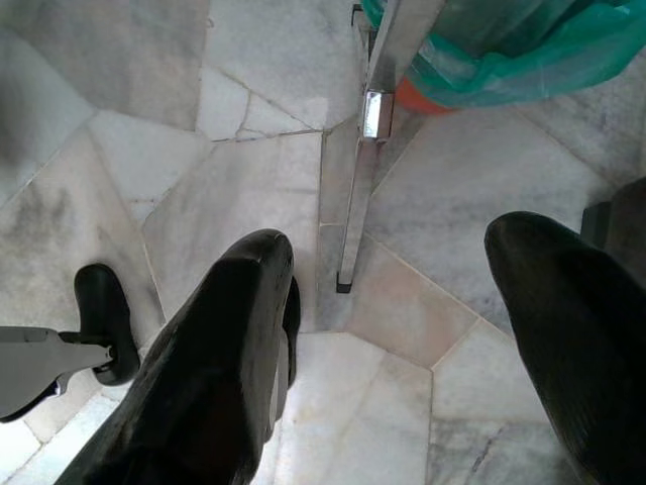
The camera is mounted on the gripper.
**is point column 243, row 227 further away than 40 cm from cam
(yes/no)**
yes

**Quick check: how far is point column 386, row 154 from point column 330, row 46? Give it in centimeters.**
about 18 cm

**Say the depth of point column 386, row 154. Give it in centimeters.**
about 63 cm

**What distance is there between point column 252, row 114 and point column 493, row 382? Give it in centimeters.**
about 56 cm

